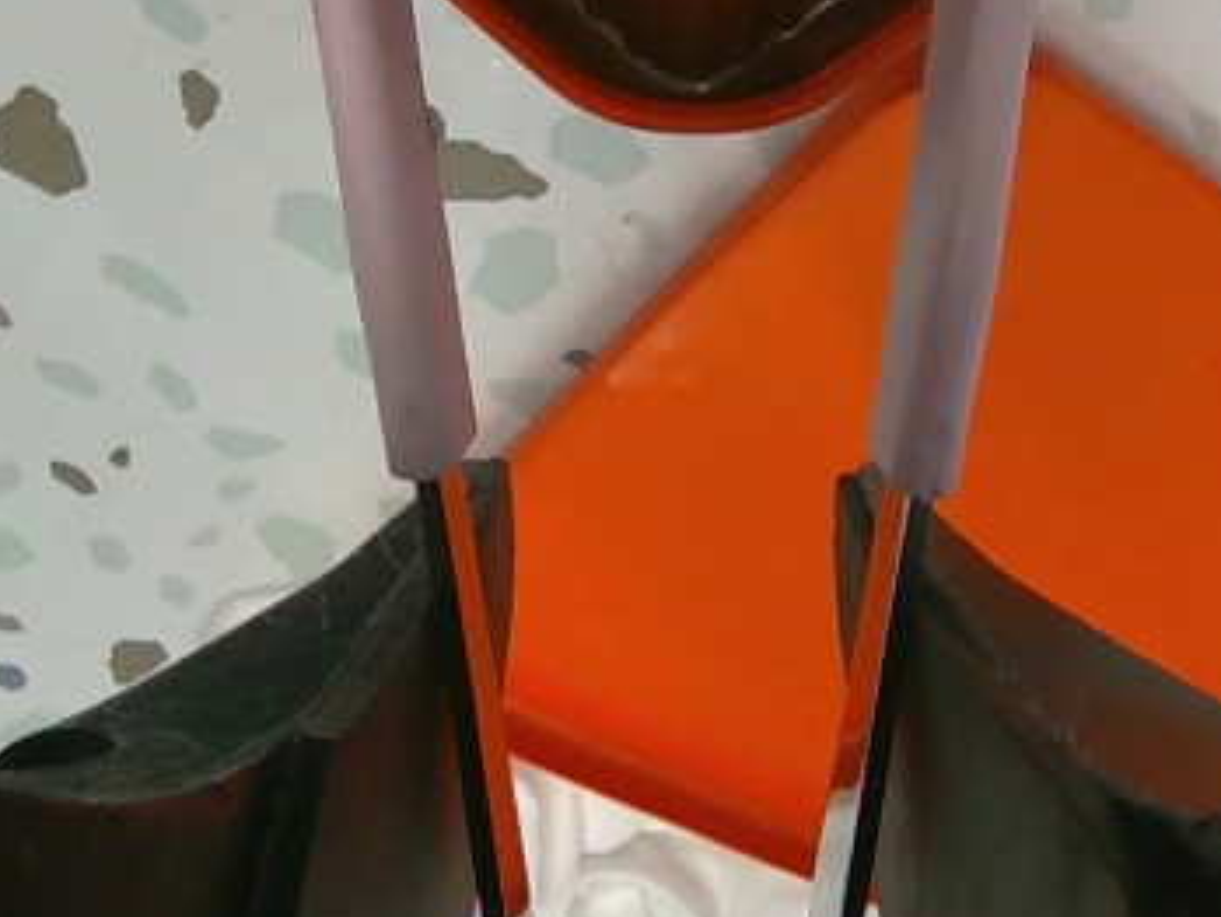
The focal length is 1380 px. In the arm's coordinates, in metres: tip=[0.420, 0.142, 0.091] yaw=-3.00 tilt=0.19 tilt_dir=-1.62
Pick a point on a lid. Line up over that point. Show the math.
Lid: at (1114, 470)
Going straight down, the gripper lands at: (658, 106)
Error right in the picture ≈ 0.085 m
Error up in the picture ≈ -0.079 m
Picture right, in the arm's axes = (cos(yaw), sin(yaw)) = (cos(-3.00), sin(-3.00)) = (-0.990, -0.141)
Picture up, in the arm's axes = (-sin(yaw), cos(yaw)) = (0.141, -0.990)
Move = error right × picture right + error up × picture up = 0.085 × (-0.990, -0.141) + (-0.079) × (0.141, -0.990) = (-0.095, 0.066) m
Target = tip + move = (0.420, 0.142) + (-0.095, 0.066) = (0.325, 0.208) m
Distance to move = √((-0.095)² + 0.066²) = 0.116 m
Lined up to begin with (within 0.02 m)? 0.116 ≥ 0.02, so no
